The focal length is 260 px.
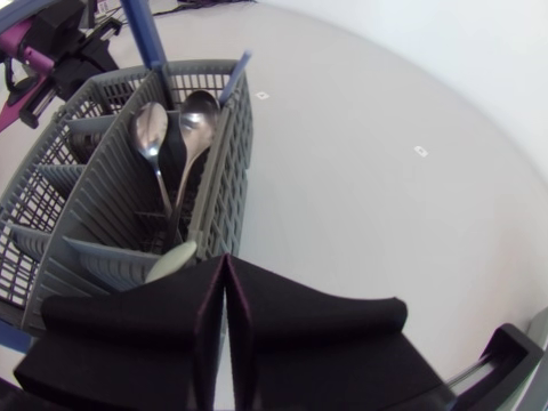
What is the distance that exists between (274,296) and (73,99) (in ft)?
0.770

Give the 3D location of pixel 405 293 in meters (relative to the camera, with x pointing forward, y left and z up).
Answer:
(0.202, -0.121, -0.079)

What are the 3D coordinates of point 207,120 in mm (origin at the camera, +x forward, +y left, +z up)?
(176, 47, 61)

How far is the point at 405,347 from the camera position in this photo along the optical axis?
0.045m

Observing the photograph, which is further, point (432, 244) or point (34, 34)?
point (432, 244)

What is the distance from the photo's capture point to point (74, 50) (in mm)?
160

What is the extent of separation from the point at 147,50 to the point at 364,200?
0.258 metres

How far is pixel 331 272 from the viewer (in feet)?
0.700

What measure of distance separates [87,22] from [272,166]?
81.1cm

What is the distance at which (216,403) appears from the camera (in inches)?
5.87

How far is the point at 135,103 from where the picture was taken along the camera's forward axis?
0.588 feet

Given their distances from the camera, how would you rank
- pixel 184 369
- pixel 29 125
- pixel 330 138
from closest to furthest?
1. pixel 184 369
2. pixel 29 125
3. pixel 330 138

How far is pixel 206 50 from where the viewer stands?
447 mm

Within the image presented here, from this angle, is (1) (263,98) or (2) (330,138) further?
(1) (263,98)

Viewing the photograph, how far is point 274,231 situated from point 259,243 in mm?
18

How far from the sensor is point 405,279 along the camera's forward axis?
210 mm

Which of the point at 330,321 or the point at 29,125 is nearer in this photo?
the point at 330,321

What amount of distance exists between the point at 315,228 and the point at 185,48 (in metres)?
0.476

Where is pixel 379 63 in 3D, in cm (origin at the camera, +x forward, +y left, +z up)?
(43.7, -22.5, 27.7)

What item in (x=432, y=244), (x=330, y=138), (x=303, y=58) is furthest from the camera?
(x=303, y=58)

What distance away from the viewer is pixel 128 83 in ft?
0.662

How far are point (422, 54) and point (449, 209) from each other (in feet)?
1.289

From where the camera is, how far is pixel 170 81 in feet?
0.700
